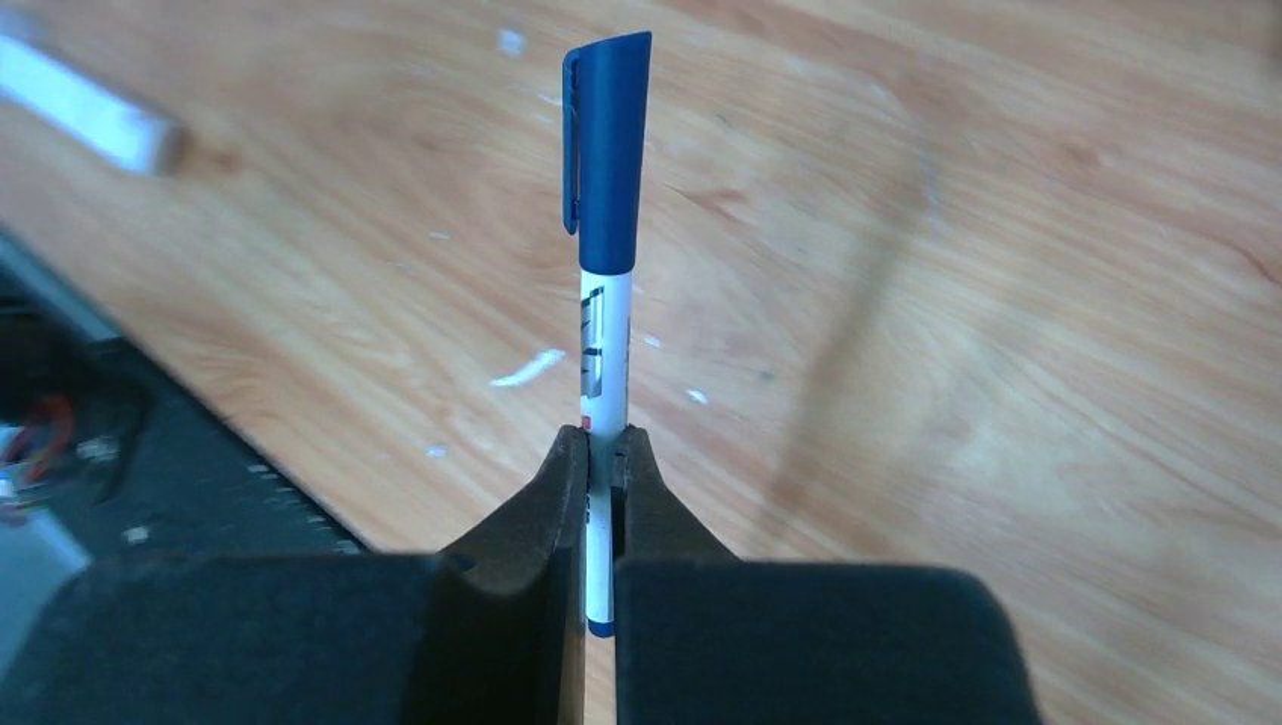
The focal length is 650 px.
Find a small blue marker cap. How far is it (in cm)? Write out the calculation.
Location: (606, 67)
Endpoints: (591, 272), (608, 39)
Apparent span = √((608 − 591)² + (272 − 39)²) = 234 px
Physical span ≈ 4.0 cm
Distance = focal length × physical span ÷ apparent span = 650 × 4.0 ÷ 234 = 11.1 cm
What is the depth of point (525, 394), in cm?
26.4
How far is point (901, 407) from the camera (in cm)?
21.0
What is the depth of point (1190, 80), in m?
0.182
